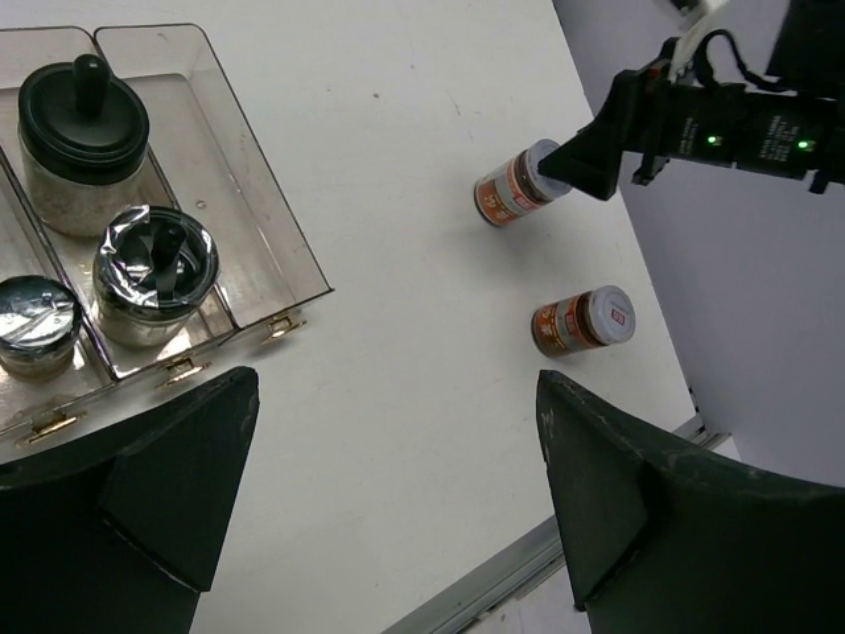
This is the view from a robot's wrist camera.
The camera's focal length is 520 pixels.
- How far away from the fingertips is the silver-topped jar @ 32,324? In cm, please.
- 21 cm away.
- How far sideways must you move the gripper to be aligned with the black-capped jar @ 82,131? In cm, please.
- From here, 17 cm to the left.
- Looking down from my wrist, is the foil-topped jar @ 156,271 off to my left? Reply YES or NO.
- YES.
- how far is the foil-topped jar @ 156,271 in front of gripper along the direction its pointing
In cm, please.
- About 12 cm.
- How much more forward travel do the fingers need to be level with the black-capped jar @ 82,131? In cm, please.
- The black-capped jar @ 82,131: 17 cm.
